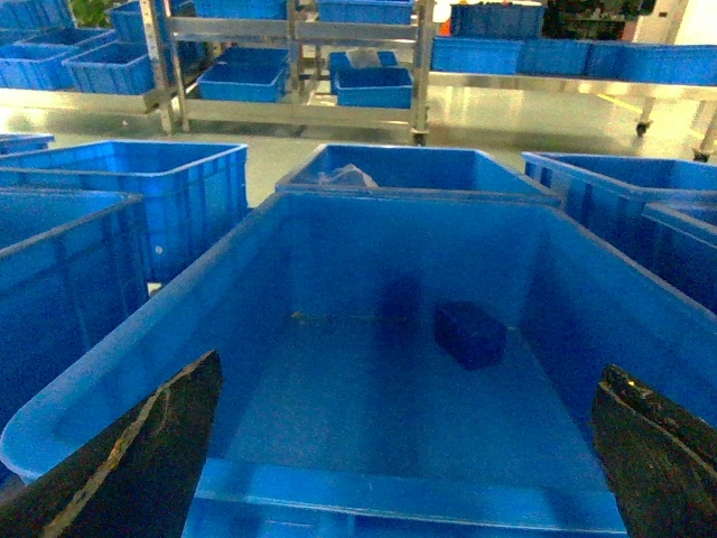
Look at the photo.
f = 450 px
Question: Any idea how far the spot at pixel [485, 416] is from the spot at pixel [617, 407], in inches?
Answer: 13.4 inches.

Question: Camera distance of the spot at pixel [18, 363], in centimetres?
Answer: 32.9 centimetres.

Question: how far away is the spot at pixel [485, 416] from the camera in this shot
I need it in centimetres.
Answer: 41.1 centimetres.

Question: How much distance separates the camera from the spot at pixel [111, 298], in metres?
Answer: 0.446 metres.

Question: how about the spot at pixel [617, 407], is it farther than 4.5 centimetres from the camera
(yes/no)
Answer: Yes.

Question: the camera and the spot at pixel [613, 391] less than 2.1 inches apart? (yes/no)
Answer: No.

